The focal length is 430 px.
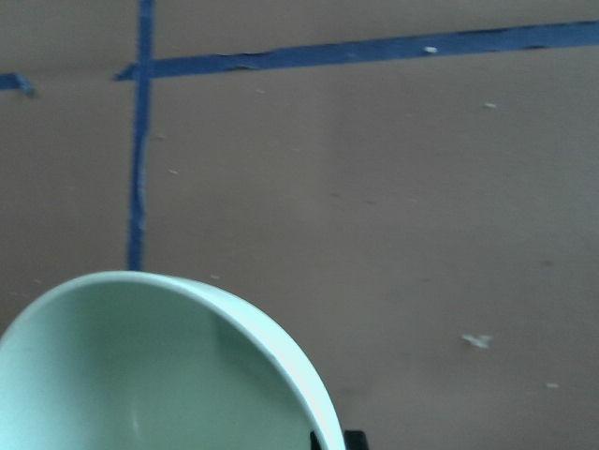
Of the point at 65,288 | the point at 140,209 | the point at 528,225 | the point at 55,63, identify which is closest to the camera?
the point at 65,288

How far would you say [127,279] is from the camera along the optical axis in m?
0.154

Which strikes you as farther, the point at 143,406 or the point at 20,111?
the point at 20,111

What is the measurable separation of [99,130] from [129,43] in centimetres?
5.1

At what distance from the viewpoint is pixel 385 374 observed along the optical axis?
0.189 m

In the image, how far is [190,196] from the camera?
22.6 cm

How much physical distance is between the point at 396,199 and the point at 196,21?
0.142m

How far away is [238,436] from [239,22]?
0.194 metres

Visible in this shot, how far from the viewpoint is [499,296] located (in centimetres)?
17.9

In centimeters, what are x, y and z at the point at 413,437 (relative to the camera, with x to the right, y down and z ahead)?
(4.8, 9.1, 18.4)

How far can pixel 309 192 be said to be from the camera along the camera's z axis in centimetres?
20.6

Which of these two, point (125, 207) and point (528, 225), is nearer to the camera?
point (528, 225)

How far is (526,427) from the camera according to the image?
17.3 cm

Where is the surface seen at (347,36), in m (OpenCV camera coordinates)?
(0.022, -0.088, 0.204)

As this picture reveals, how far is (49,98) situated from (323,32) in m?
0.168

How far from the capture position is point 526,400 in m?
0.173

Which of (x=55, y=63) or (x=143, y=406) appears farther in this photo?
(x=55, y=63)

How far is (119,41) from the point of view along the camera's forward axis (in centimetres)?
24.3

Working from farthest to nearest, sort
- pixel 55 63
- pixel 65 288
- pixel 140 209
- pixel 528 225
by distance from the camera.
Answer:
pixel 55 63, pixel 140 209, pixel 528 225, pixel 65 288

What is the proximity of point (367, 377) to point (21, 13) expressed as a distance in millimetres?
292

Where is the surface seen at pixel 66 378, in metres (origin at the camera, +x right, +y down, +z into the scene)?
(-0.089, 0.059, 0.164)

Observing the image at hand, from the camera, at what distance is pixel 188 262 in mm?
224

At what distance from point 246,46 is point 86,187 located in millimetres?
120
